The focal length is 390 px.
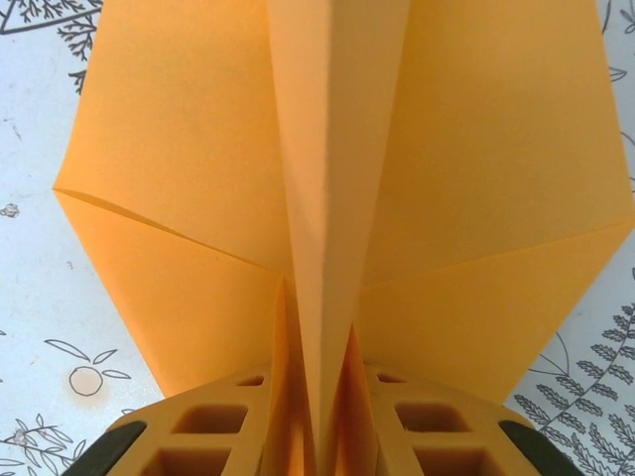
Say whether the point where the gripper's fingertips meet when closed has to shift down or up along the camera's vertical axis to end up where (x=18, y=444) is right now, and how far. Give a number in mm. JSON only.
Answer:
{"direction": "down", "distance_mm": 20}

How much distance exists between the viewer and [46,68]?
0.087m

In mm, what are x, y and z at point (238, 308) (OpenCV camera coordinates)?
(-18, 16, 88)

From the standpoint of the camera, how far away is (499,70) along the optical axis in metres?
0.081

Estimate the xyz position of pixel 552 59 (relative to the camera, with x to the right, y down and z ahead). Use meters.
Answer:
(0.049, -0.037, 0.081)

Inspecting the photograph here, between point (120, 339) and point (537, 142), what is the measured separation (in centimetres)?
10.6

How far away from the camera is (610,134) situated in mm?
82

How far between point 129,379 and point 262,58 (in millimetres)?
82

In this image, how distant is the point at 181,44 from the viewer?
8.2cm

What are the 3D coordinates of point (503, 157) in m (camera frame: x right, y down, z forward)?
(0.039, -0.017, 0.083)

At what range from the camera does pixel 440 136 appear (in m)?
0.082

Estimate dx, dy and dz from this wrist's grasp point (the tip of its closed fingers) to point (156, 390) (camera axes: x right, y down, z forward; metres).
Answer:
(-0.041, 0.004, 0.003)

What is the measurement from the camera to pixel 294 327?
0.081 m

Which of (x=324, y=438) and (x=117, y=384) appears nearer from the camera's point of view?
(x=324, y=438)

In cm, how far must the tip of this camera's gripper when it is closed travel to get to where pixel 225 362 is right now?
2.3

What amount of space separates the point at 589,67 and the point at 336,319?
74mm

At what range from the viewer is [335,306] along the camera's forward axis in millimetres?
70

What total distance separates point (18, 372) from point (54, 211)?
0.043m

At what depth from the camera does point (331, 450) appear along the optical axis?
0.075m

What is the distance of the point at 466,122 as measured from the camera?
8.2 centimetres

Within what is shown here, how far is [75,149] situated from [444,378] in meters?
0.098

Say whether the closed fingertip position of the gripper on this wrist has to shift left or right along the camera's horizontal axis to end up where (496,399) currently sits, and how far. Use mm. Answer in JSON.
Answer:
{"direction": "right", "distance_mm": 40}

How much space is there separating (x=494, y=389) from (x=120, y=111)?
104mm
